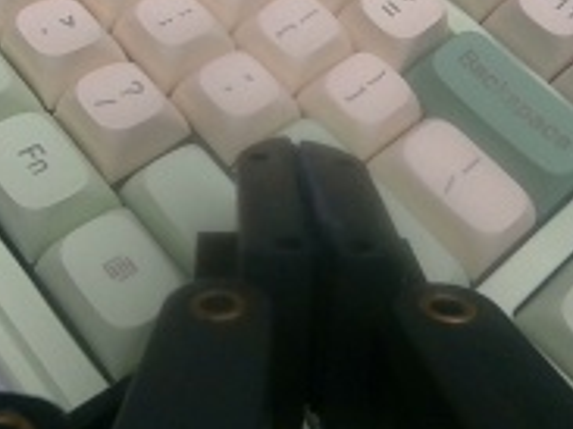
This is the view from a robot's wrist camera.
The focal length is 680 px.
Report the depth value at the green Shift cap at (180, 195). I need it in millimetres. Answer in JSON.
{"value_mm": 105}
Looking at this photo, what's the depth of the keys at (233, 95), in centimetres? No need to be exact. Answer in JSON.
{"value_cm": 12}
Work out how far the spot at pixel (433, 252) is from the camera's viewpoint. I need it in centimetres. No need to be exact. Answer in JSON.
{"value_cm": 11}
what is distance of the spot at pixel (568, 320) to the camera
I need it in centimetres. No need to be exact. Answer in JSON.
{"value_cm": 11}
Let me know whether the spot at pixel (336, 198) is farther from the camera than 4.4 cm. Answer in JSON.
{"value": true}
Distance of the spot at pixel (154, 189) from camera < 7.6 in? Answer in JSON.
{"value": true}
